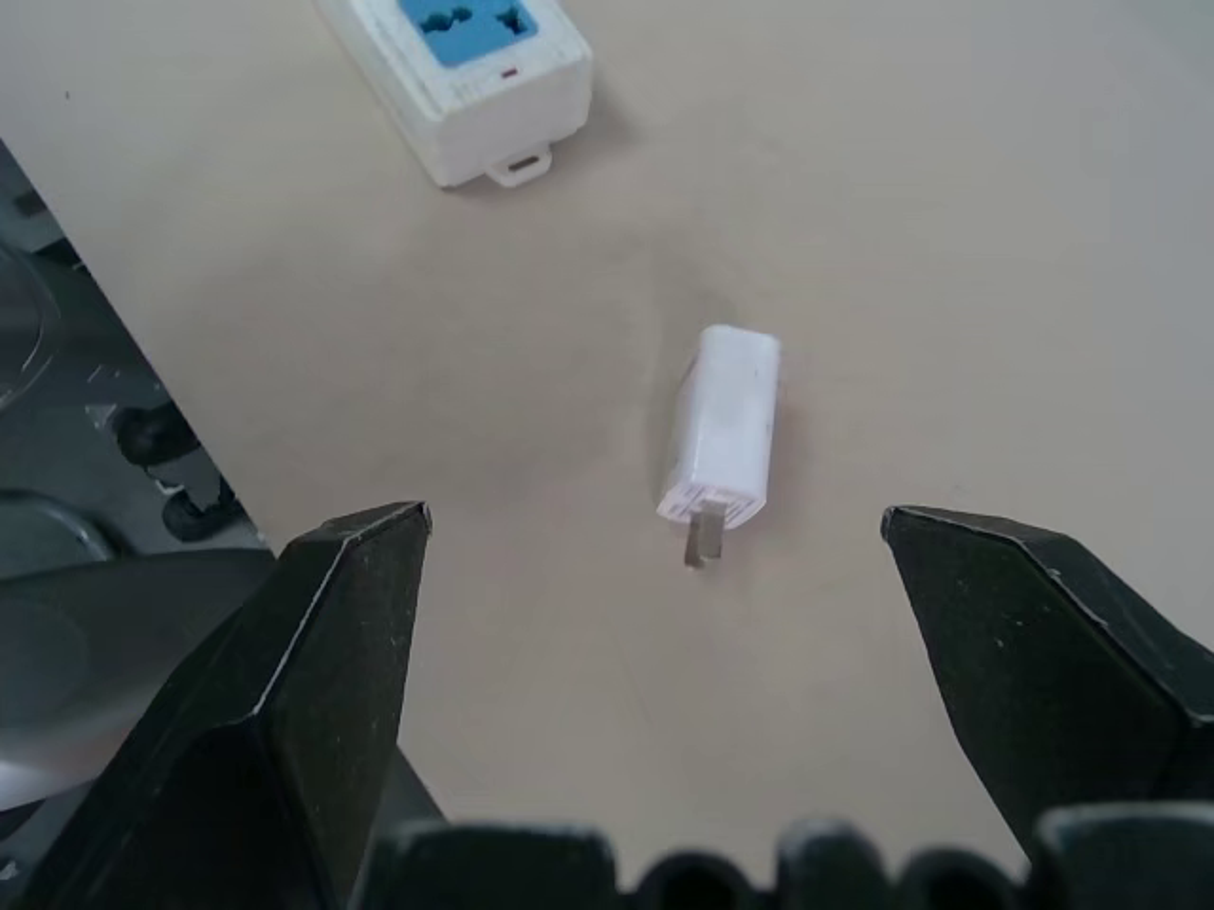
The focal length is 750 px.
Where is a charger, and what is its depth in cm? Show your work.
Pixel: (731, 427)
Opposite edges: (699, 565), (746, 331)
Size in the image = sqrt((746 - 699)**2 + (565 - 331)**2) = 239 px
Actual size ~ 6.3 cm
Depth = focal length * actual size / size in the image = 750 * 6.3 / 239 = 19.8 cm
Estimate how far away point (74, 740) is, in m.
0.318
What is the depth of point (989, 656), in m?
0.077
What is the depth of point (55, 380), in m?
0.444
